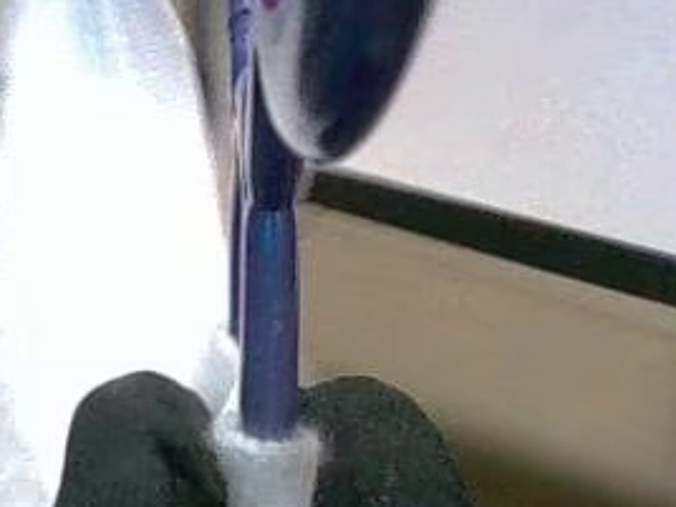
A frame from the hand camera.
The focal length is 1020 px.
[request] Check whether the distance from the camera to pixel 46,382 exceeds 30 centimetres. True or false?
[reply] false
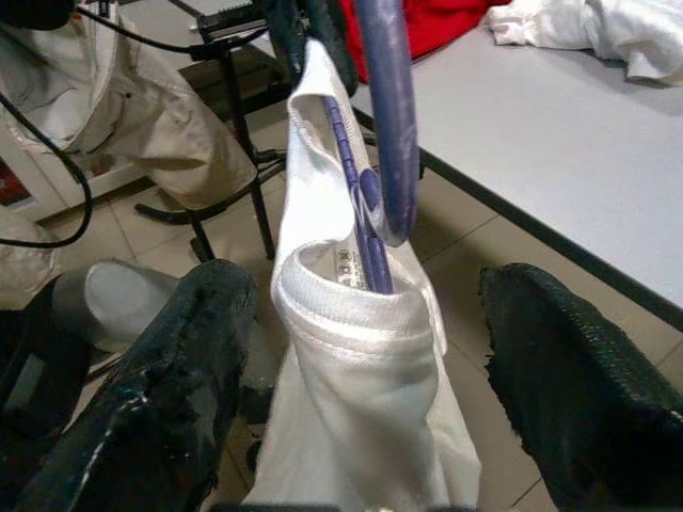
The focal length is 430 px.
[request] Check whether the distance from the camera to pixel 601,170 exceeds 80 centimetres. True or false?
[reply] false
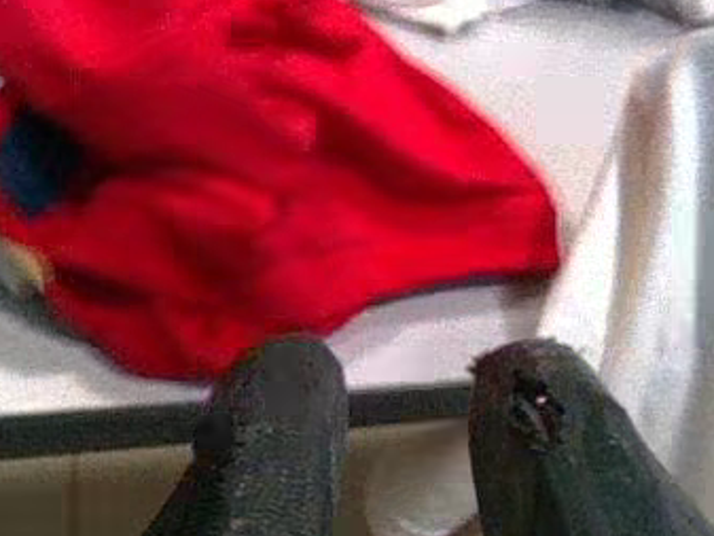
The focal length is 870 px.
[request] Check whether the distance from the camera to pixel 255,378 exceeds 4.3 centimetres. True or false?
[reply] true
